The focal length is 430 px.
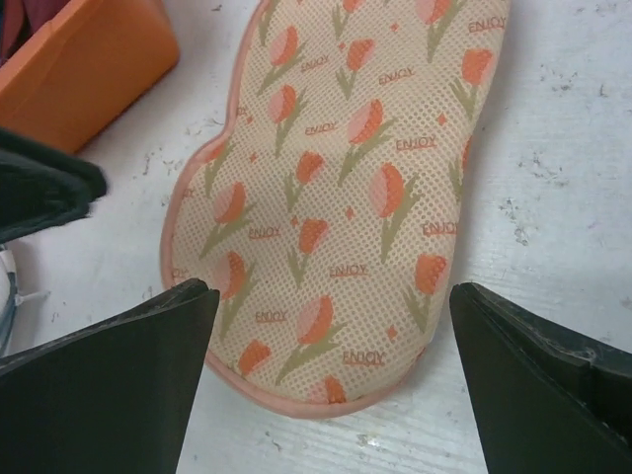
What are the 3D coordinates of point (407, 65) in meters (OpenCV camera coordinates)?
(0.054, -0.101, 0.249)

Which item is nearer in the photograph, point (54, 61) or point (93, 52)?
point (54, 61)

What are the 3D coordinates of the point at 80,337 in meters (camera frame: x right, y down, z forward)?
(-0.050, 0.021, 0.093)

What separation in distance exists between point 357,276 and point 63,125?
1.052ft

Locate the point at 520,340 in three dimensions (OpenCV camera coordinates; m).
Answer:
(0.045, 0.023, 0.091)

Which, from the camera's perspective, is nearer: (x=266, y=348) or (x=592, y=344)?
(x=592, y=344)

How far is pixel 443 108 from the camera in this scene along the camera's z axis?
0.762 ft

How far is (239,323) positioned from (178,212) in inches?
3.42

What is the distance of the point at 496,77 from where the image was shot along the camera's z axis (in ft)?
0.852

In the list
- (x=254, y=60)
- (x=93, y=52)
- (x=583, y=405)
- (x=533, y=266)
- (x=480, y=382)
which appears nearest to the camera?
(x=583, y=405)

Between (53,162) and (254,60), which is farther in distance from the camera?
(254,60)

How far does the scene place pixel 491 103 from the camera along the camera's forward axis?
25.7cm

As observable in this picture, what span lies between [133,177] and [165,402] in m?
0.327

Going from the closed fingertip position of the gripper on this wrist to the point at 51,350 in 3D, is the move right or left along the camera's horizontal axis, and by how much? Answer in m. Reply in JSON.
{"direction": "left", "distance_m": 0.056}

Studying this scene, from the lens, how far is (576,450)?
0.070 meters

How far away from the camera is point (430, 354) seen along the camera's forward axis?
23.4cm

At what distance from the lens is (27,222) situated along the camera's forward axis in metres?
0.149

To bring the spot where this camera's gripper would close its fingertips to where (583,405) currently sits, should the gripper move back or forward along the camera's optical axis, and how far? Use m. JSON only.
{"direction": "back", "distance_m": 0.082}

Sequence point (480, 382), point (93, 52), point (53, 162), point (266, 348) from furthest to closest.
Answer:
point (93, 52), point (266, 348), point (53, 162), point (480, 382)

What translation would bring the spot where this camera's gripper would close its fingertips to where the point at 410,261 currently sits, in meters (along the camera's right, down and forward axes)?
(0.044, -0.005, 0.072)

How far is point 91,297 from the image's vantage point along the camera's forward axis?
1.240 ft

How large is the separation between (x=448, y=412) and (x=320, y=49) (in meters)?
0.238

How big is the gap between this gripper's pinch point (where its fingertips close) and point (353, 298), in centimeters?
8.3

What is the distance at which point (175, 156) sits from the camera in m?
0.378

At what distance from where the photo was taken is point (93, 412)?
7.9 centimetres

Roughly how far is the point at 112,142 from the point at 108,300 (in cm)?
15.8

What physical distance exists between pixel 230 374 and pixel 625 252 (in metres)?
0.221
